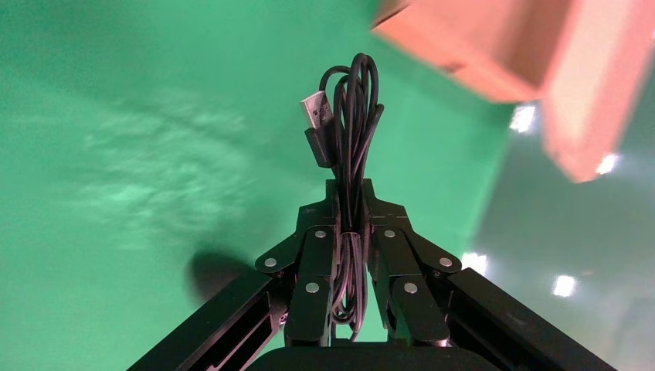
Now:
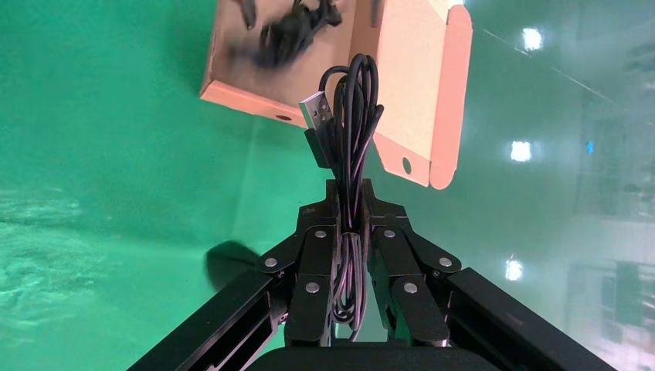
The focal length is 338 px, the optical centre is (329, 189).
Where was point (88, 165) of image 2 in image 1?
[257, 82]
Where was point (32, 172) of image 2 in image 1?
[210, 79]
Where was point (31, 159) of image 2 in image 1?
[211, 65]
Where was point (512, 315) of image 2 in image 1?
on the gripper
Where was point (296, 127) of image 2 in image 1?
[454, 83]
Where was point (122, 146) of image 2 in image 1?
[290, 69]
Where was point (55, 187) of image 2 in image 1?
[226, 98]
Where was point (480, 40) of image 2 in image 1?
out of view
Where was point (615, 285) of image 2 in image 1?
out of view
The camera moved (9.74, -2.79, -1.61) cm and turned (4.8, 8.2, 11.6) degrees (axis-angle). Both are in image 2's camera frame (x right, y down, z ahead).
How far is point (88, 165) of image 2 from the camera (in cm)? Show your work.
Match in image 1: (257, 82)
Lens distortion: small
With the camera's turn undone = (257, 82) rotated by (-4.8, -8.2, -11.6) degrees = (189, 130)
Shift in x = 189 - 88 = 101 px
Pixels from centre = 189 - 329 = -140 px
Depth = (focal length · move right - pixels from centre · move ahead) / shift = (338 · 9.74 - (-140) · (-1.61)) / 101 = (3292.12 - 225.4) / 101 = 3066.72 / 101 = 30.4 cm
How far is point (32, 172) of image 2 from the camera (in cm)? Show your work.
Match in image 1: (210, 79)
Lens distortion: small
With the camera's turn undone = (210, 79) rotated by (-4.8, -8.2, -11.6) degrees = (138, 135)
Shift in x = 138 - 32 = 106 px
Pixels from centre = 138 - 329 = -191 px
Depth = (focal length · move right - pixels from centre · move ahead) / shift = (338 · 9.74 - (-191) · (-1.61)) / 106 = (3292.12 - 307.51) / 106 = 2984.61 / 106 = 28.2 cm
